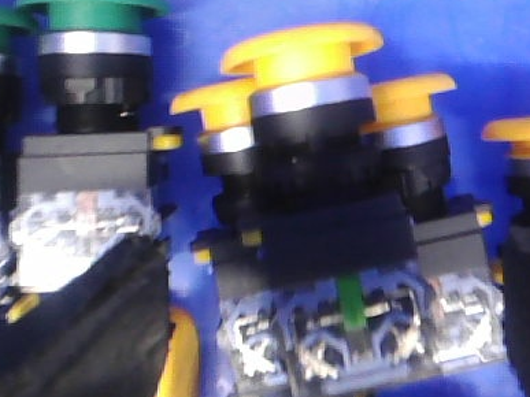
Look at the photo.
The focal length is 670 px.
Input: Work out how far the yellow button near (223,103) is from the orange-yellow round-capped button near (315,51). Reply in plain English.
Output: The straight-line distance between the yellow button near (223,103) and the orange-yellow round-capped button near (315,51) is 3.6 cm.
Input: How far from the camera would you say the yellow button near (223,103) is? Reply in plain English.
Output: In this image, the depth of the yellow button near (223,103) is roughly 17.3 cm.
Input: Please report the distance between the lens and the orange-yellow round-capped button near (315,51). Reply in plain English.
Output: The orange-yellow round-capped button near (315,51) has a depth from the camera of 14.9 cm.
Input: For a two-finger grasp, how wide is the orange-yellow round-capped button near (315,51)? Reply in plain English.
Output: Width-wise, the orange-yellow round-capped button near (315,51) comes in at 1.2 cm.
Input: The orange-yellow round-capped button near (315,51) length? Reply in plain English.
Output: From one end to the other, the orange-yellow round-capped button near (315,51) is roughly 3.8 cm.
